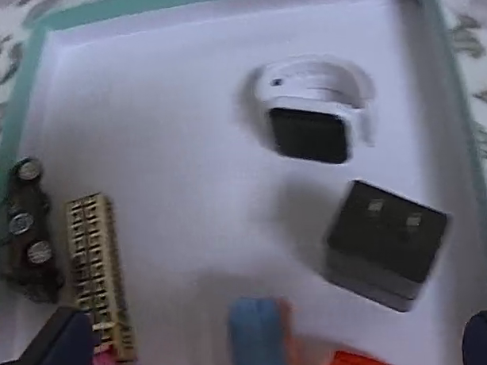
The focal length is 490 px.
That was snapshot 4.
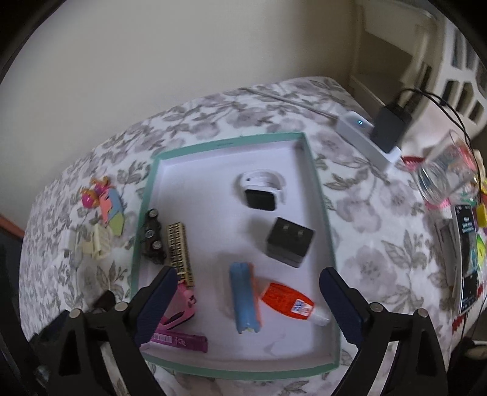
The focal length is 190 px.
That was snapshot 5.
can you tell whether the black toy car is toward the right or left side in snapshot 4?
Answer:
left
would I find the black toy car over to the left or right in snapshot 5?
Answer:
left
